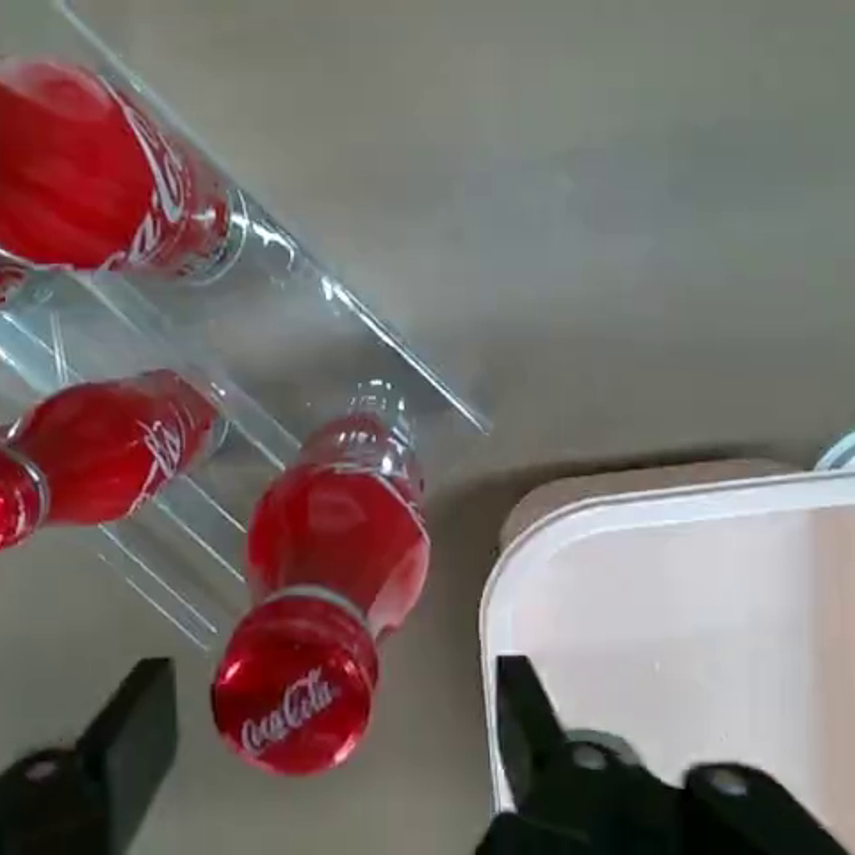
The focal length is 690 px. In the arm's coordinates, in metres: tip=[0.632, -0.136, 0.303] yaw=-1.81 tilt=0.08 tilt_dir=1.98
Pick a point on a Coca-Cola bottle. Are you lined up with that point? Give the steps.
Coca-Cola bottle: at (337, 535)
Where the gripper would land: (340, 672)
Error right in the image: about -0.002 m
Error up in the image: about 0.029 m
Image right, in the arm's axes = (cos(yaw), sin(yaw)) = (cos(-1.81), sin(-1.81)) = (-0.237, -0.972)
Image up, in the arm's axes = (-sin(yaw), cos(yaw)) = (0.972, -0.237)
Move = error right * image right + error up * image up = -0.002 * (-0.237, -0.972) + 0.029 * (0.972, -0.237) = (0.029, -0.005) m
Target = tip + move = (0.632, -0.136) + (0.029, -0.005) = (0.661, -0.141) m
Length of the move = sqrt(0.029^2 + (-0.005)^2) = 0.029 m
Lined up (within 0.02 m)? 0.029 >= 0.02, so no
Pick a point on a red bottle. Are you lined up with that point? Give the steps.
Red bottle: at (97, 449)
Where the gripper would land: (340, 672)
Error right in the image: about -0.091 m
Error up in the image: about 0.036 m
Image right, in the arm's axes = (cos(yaw), sin(yaw)) = (cos(-1.81), sin(-1.81)) = (-0.237, -0.972)
Image up, in the arm's axes = (-sin(yaw), cos(yaw)) = (0.972, -0.237)
Move = error right * image right + error up * image up = -0.091 * (-0.237, -0.972) + 0.036 * (0.972, -0.237) = (0.057, 0.080) m
Target = tip + move = (0.632, -0.136) + (0.057, 0.080) = (0.689, -0.056) m
Length of the move = sqrt(0.057^2 + 0.080^2) = 0.098 m
Lined up (within 0.02 m)? 0.098 >= 0.02, so no
